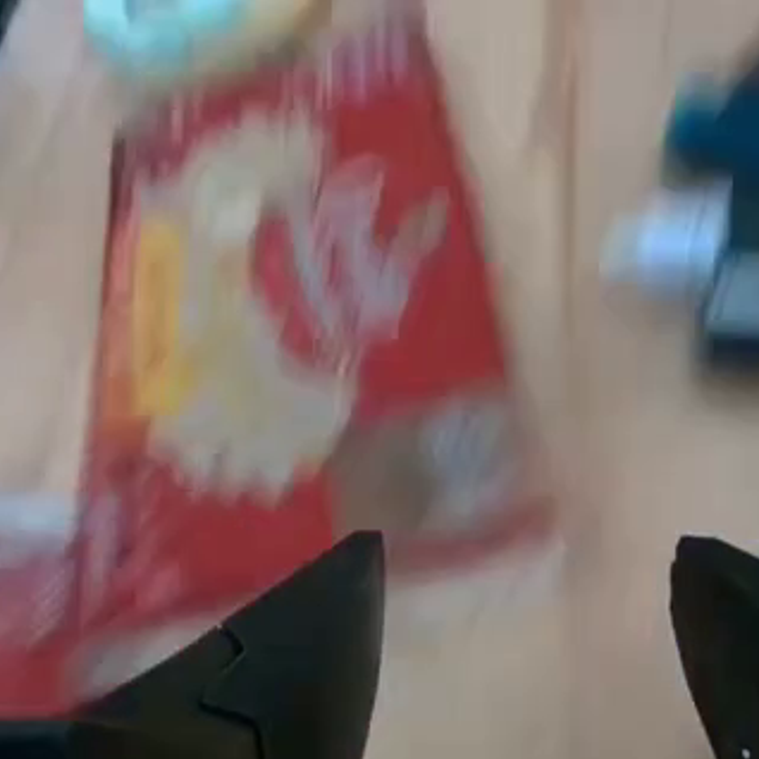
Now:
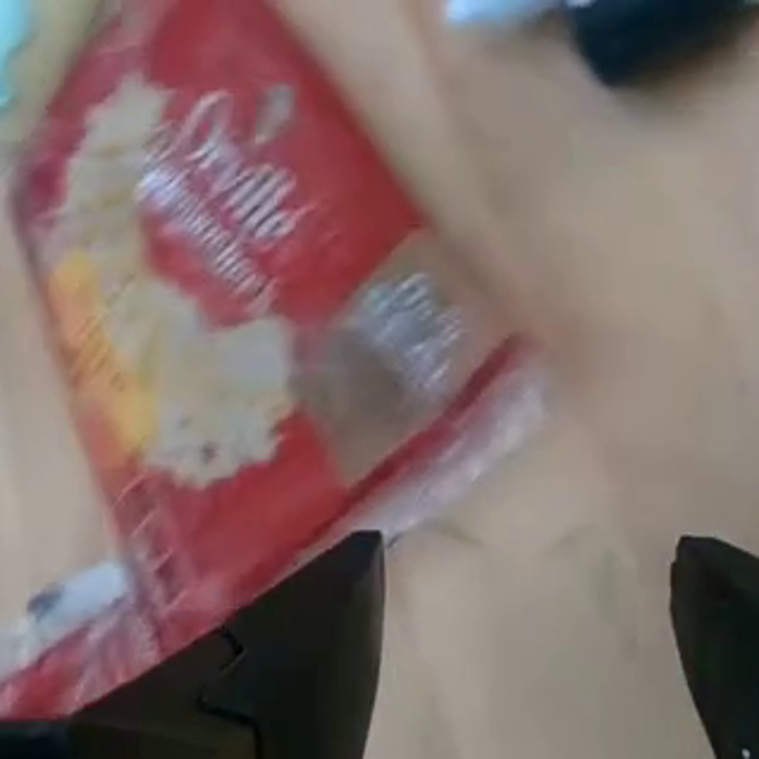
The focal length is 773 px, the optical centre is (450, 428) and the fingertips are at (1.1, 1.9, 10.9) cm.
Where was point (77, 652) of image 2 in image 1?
out of view
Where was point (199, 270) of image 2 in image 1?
[291, 305]
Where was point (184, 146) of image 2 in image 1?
[327, 200]
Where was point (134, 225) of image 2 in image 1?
[245, 234]
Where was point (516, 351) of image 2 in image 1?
[547, 517]
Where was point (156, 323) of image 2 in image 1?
[225, 323]
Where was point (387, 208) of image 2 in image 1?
[487, 353]
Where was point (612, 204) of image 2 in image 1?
[666, 453]
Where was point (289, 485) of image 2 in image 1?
[288, 525]
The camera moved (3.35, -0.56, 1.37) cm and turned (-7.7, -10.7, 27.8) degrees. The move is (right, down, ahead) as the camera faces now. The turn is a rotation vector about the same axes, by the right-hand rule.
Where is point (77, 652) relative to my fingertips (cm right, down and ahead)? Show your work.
In image 1: out of view, so can't triangulate
Estimated depth ~ 18.6 cm
Right of the camera ~ -9.1 cm
Down from the camera ~ 5.5 cm
From the fingertips = (right, down, depth) - fingertips = (-9.1, 5.5, 18.6) - (1.1, 1.9, 10.9) = (-10.2, 3.6, 7.7) cm
If I closed now, would that point be between the fingertips? no
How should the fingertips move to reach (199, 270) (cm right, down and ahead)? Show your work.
In image 1: (291, 305)
Lens distortion: small
Without the rotation = (291, 305) rotated by (7.7, 10.7, -27.8) degrees = (367, 259)
Parallax in x = 367 - 199 = 168 px
Pixels from centre = 367 - 450 = -83 px
Depth = (focal length * move right - pixels from centre * move ahead) / parallax = (773 * 3.35 - (-83) * 1.37) / 168 = (2589.55 - (-113.71)) / 168 = 2703.26 / 168 = 16.1 cm
Right of the camera = (x - centre x) * depth / focal length = (199 - 450) * 16.1 / 773 = -5.2 cm
Down from the camera = (y - centre y) * depth / focal length = (270 - 428) * 16.1 / 773 = -3.3 cm
From the fingertips = (right, down, depth) - fingertips = (-5.2, -3.3, 16.1) - (1.1, 1.9, 10.9) = (-6.3, -5.2, 5.2) cm
If I closed now, would that point be between the fingertips? no
